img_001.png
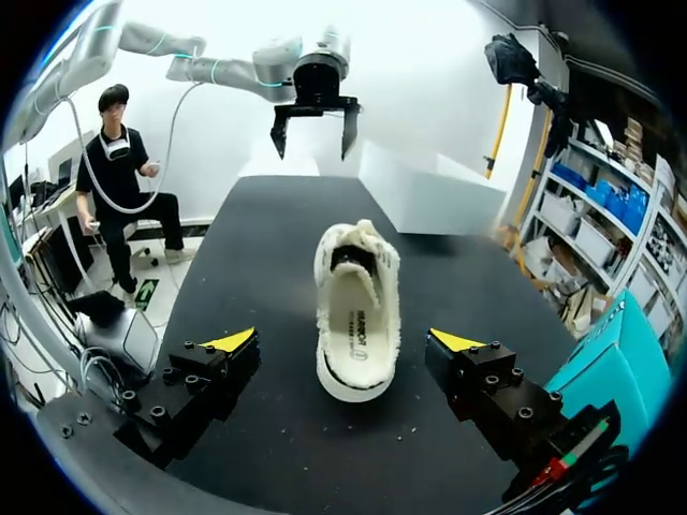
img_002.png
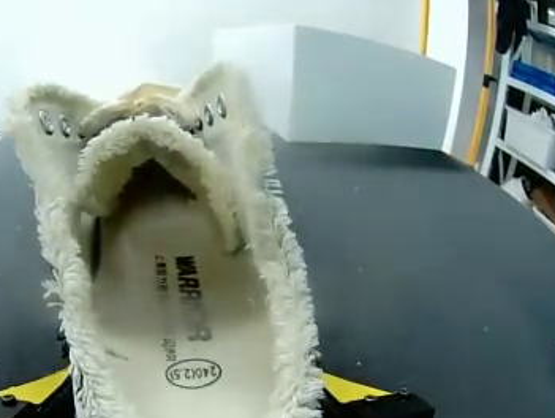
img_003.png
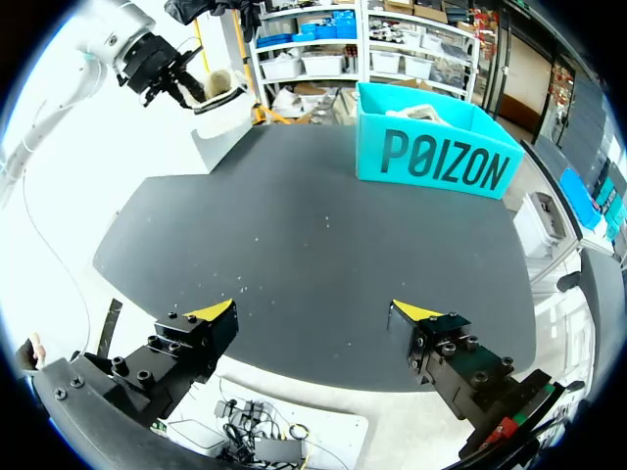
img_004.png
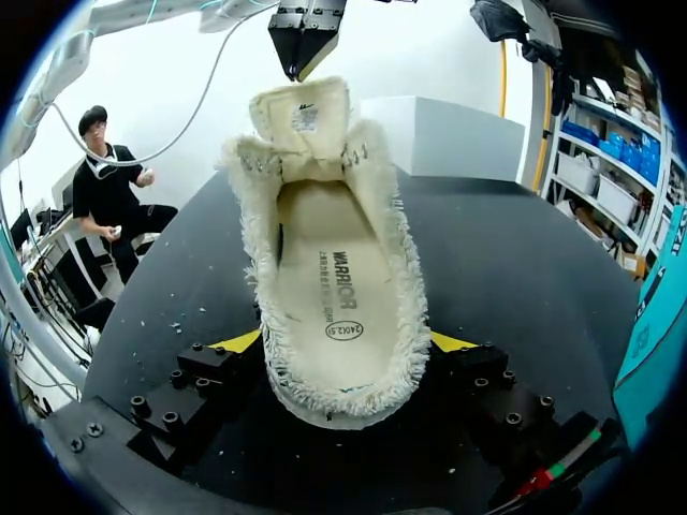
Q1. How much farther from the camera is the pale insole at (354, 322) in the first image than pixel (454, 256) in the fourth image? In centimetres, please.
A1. 5

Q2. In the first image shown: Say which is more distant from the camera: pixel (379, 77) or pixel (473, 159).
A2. pixel (473, 159)

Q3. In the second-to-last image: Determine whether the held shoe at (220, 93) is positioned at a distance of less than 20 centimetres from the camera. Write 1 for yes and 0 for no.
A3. 0

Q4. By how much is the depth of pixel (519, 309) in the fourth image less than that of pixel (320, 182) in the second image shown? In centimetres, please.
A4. 17

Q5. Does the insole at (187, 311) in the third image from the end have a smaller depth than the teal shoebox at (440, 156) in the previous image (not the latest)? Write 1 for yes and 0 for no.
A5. 1

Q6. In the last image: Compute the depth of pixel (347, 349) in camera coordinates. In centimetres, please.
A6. 10

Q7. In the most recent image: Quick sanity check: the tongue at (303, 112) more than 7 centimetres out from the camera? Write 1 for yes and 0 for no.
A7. 1

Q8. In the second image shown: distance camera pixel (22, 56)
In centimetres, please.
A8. 102

